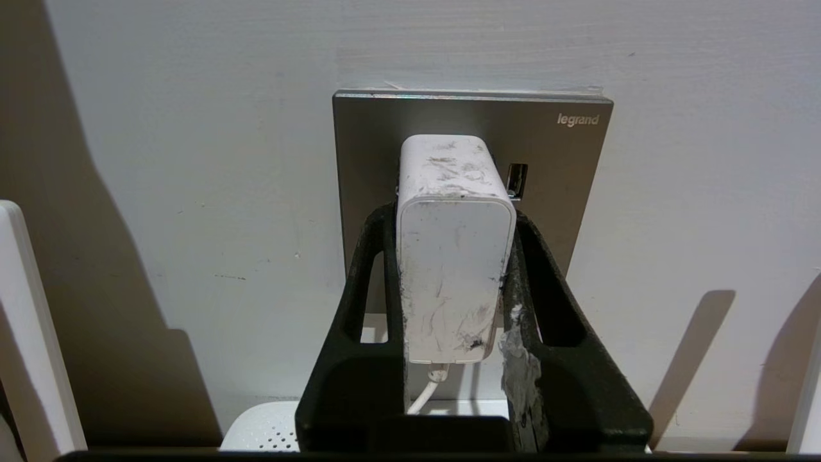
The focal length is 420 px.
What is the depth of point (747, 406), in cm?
22.3
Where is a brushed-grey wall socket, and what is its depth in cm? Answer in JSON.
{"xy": [372, 147], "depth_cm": 14.2}
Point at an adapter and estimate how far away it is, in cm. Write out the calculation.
Pixel: (456, 256)
Edges: (396, 247), (510, 252)
Apparent size = sqrt((510 - 396)^2 + (252 - 247)^2) = 114 px
Real size: about 3.0 cm
Distance = focal length * real size / apparent size = 420 * 3.0 / 114 = 11.1 cm
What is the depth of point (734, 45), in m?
0.140
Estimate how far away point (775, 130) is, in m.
0.151
